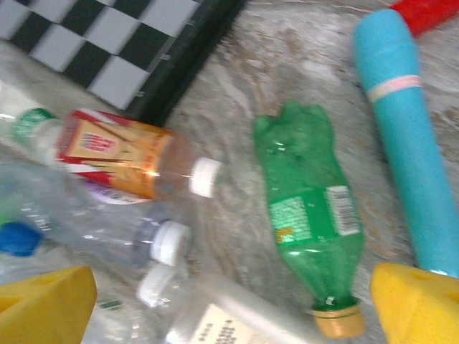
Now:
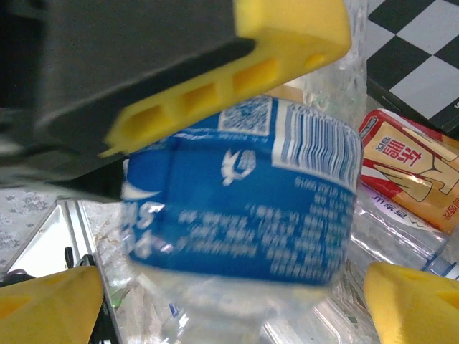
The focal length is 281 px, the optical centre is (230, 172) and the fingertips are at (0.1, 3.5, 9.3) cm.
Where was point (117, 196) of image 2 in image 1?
out of view
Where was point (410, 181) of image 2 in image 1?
[114, 167]
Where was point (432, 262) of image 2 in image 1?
[143, 229]
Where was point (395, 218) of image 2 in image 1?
[113, 202]
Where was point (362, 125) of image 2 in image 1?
[66, 128]
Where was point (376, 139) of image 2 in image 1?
[78, 137]
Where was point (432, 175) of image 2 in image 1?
[126, 157]
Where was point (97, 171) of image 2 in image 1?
out of view
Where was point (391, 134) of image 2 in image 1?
[88, 130]
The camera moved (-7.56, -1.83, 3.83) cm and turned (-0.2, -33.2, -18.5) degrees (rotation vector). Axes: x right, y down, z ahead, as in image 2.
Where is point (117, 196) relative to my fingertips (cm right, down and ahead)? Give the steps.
In image 1: out of view, so can't triangulate
Depth ~ 10.4 cm
Right of the camera = (x - centre x) * depth / focal length = (117 - 230) * 10.4 / 281 = -4.2 cm
Down from the camera = (y - centre y) * depth / focal length = (196 - 172) * 10.4 / 281 = 0.9 cm
Offset = (right, down, depth) - fingertips = (-4.2, 0.9, 10.4) - (0.1, 3.5, 9.3) = (-4.3, -2.6, 1.1) cm
If I closed now, would that point be between the fingertips? no
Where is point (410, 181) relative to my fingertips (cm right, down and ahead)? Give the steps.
In image 1: (114, 167)
Lens distortion: small
Without the rotation = (114, 167) rotated by (0.2, 33.2, 18.5) degrees = (288, 158)
Parallax in x = 288 - 410 = -122 px
Pixels from centre = 288 - 230 = 58 px
Depth = (focal length * move right - pixels from centre * move ahead) / parallax = (281 * (-7.56) - 58 * 3.83) / (-122) = (-2124.36 - 222.14) / (-122) = -2346.5 / (-122) = 19.2 cm
Right of the camera ~ 12.5 cm
Down from the camera ~ 0.6 cm
Offset = (right, down, depth) - fingertips = (12.5, 0.6, 19.2) - (0.1, 3.5, 9.3) = (12.4, -2.9, 9.9) cm
If I closed now, would that point be between the fingertips? no
